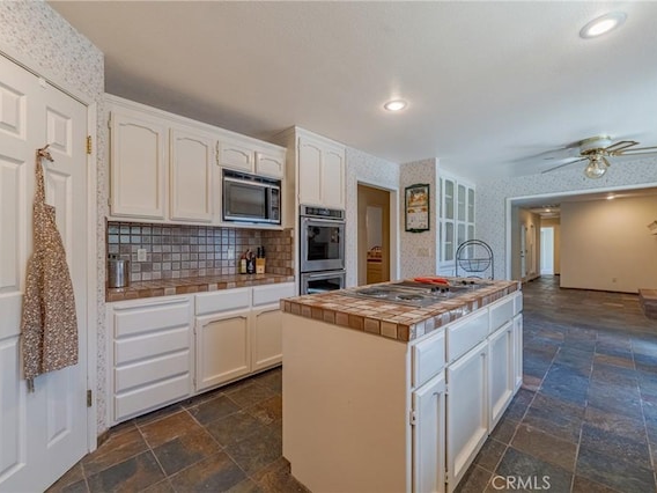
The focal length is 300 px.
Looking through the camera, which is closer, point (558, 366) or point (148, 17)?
point (148, 17)

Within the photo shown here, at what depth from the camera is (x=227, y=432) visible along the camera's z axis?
72.5 inches

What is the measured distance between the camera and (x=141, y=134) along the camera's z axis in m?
2.11

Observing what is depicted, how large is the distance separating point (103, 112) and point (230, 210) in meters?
1.07

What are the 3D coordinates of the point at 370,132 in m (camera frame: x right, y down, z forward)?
(0.44, -1.18, 3.10)

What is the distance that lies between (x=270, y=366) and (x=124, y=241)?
160cm

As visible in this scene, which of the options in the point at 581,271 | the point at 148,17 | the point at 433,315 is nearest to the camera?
the point at 433,315

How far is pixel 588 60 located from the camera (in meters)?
1.83

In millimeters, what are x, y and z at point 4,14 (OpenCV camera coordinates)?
(-1372, -981, 1268)

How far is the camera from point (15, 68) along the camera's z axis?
130 centimetres

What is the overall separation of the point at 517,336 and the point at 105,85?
355 centimetres

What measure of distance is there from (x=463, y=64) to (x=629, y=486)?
241cm

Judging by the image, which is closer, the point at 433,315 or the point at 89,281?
the point at 433,315

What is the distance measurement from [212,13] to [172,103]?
119 centimetres

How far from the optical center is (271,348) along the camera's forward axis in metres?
2.68

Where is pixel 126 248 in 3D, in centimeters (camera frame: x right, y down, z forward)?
(-162, 1, 240)

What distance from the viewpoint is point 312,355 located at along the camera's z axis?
1.34m

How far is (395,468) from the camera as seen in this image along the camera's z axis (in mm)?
1054

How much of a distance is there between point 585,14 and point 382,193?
436 cm

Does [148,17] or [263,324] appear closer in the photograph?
[148,17]

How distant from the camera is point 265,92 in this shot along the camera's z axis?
2256mm

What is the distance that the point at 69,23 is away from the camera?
1568 mm

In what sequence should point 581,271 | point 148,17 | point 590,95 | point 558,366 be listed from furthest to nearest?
point 581,271
point 558,366
point 590,95
point 148,17
